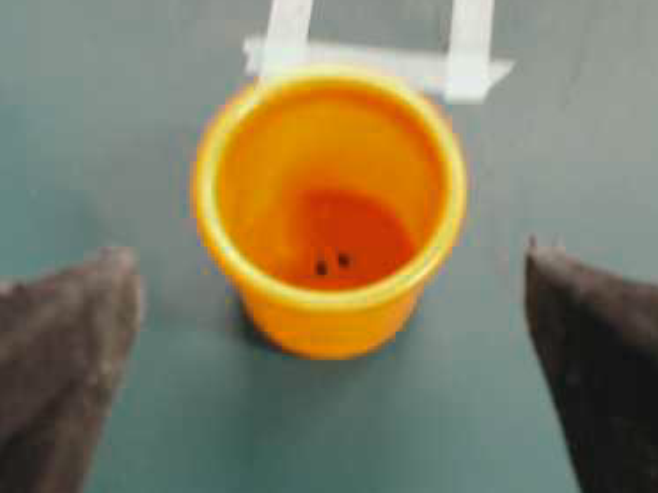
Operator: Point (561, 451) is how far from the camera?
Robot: It's 27.1 centimeters away.
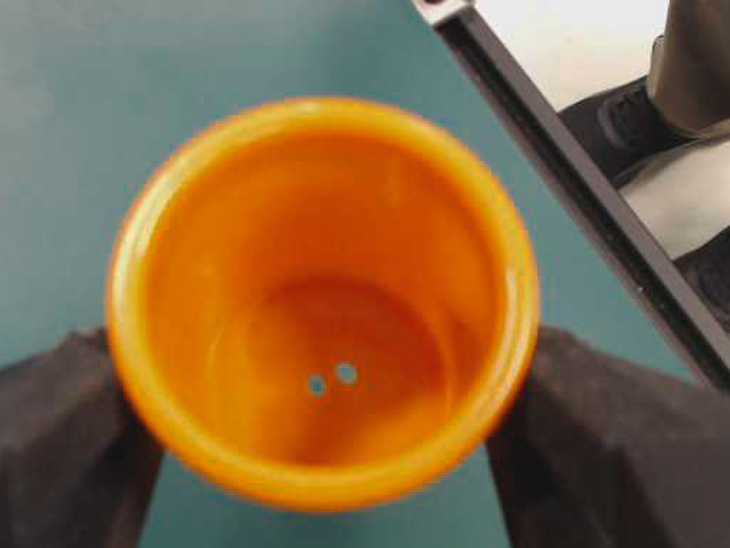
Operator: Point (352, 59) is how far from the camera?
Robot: It's 23.4 centimeters away.
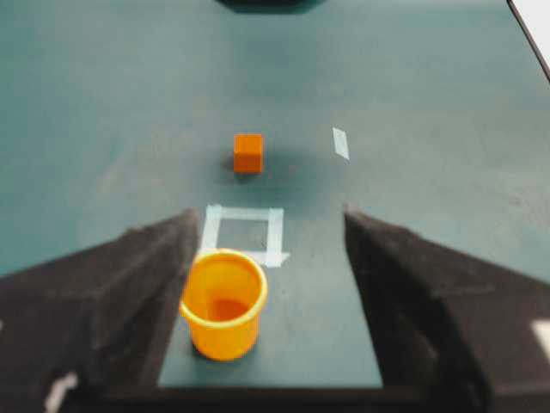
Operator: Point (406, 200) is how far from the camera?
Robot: It's 47.1 centimeters away.
